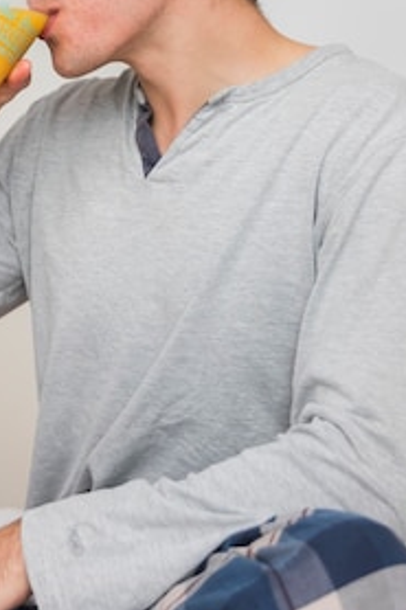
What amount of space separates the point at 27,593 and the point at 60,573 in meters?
0.04

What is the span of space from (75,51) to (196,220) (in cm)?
21

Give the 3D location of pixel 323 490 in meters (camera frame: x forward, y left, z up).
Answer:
(1.21, -0.09, -0.13)

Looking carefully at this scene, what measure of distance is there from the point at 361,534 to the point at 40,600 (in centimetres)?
24

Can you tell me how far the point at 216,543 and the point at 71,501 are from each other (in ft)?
0.39

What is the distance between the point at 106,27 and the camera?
152 cm

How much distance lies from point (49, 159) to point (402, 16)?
1599mm

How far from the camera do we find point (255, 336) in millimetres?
1403

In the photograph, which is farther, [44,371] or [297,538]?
[44,371]

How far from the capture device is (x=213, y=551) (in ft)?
3.83

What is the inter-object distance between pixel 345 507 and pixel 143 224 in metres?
0.38

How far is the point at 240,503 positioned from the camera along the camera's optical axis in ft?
3.91

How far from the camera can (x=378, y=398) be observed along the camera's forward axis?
123 centimetres

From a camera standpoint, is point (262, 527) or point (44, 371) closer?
point (262, 527)

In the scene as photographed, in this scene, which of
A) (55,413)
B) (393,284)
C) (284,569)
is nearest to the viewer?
(284,569)

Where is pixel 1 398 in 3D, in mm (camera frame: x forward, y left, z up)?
(3133, 384, -177)

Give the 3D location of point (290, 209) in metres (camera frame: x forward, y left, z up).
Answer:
(1.39, -0.07, 0.08)

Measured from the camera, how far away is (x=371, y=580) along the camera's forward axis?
1069mm

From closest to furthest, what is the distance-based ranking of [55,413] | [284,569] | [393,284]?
[284,569] → [393,284] → [55,413]

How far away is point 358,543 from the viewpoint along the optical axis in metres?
1.07

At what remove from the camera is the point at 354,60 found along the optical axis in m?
1.48

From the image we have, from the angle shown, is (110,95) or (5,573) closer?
(5,573)

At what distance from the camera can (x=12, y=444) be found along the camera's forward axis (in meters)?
3.15
